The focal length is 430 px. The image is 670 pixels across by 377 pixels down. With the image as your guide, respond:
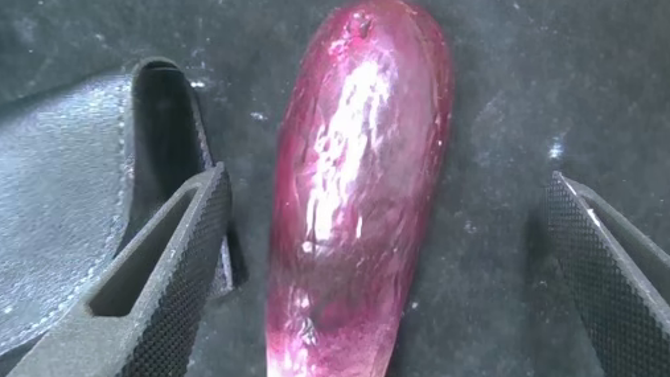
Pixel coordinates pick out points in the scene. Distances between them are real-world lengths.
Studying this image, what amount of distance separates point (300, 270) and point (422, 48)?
6.4 centimetres

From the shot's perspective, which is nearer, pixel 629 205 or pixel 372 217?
pixel 372 217

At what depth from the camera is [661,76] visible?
13.8cm

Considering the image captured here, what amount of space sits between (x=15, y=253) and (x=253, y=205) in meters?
0.06

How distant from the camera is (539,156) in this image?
14.0 cm

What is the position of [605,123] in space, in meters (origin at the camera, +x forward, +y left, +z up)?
(0.139, -0.090, 0.022)

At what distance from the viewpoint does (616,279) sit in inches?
3.44

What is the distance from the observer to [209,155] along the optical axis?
0.14m

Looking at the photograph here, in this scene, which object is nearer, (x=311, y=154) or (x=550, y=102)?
(x=311, y=154)

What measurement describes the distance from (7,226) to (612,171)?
0.18 meters

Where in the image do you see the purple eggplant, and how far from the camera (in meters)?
(350,201), 0.108 meters

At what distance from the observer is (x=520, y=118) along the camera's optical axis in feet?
0.46

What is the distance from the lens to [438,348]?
0.14 meters

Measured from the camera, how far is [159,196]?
0.12 metres

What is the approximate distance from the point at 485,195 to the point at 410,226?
4.3cm

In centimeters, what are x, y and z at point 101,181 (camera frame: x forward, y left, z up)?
(10.9, 5.8, 0.2)

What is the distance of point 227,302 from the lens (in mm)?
143
